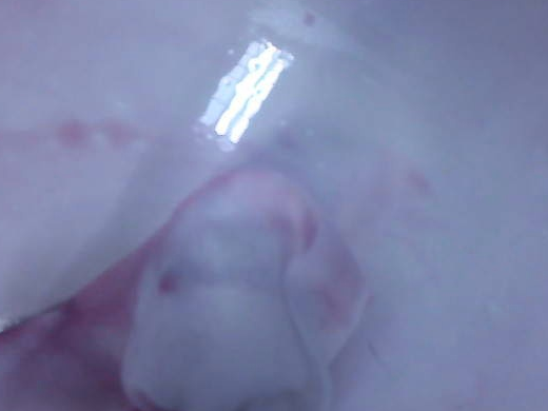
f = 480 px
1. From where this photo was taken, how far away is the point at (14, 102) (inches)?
approximately 3.9 in
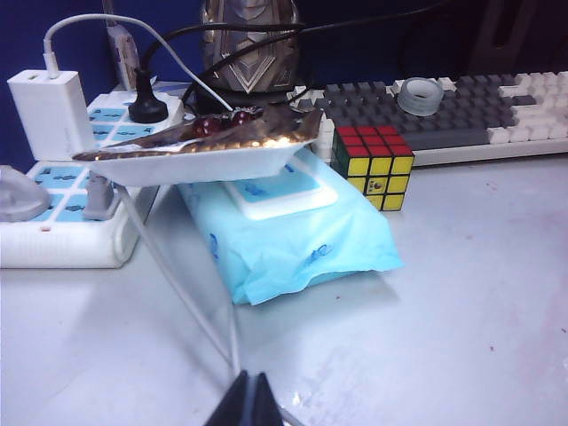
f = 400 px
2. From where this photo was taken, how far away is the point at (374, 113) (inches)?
approximately 16.9 in
